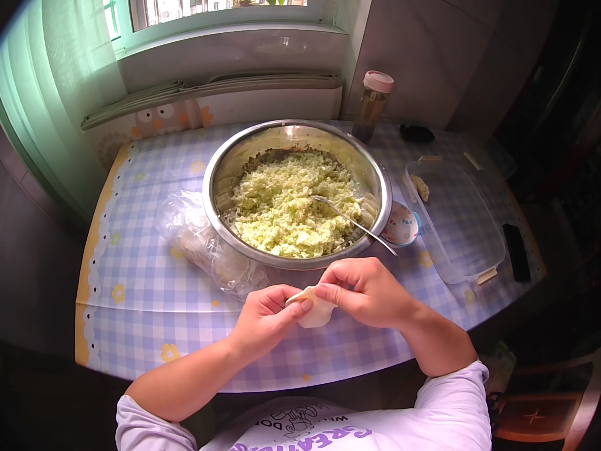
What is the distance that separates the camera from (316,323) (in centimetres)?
28.8

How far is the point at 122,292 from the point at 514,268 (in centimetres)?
87.9

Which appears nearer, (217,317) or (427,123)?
(217,317)

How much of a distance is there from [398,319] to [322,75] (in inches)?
21.91

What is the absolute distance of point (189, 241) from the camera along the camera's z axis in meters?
0.325

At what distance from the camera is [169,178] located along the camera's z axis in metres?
0.435

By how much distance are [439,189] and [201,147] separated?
22.79 inches

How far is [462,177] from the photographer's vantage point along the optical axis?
1.671 ft

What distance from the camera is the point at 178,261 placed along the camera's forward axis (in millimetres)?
353

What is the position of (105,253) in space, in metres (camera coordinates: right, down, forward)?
(-0.396, 0.061, 0.339)

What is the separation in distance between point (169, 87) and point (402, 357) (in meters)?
0.778

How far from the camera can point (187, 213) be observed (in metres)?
0.347

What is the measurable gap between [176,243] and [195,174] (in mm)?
173

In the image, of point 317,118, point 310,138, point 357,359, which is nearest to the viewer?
point 357,359

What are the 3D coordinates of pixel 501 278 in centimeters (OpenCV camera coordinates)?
(47.2, 13.2, 38.0)

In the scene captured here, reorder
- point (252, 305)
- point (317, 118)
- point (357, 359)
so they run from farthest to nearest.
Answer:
point (317, 118) > point (357, 359) > point (252, 305)

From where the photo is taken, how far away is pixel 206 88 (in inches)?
17.66

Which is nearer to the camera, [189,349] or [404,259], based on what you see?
[189,349]

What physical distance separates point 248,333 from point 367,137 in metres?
0.494

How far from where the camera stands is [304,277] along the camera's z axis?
35.2cm

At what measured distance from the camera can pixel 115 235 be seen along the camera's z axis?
36.1 centimetres

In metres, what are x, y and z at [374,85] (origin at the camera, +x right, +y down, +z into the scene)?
(0.148, -0.282, 0.387)
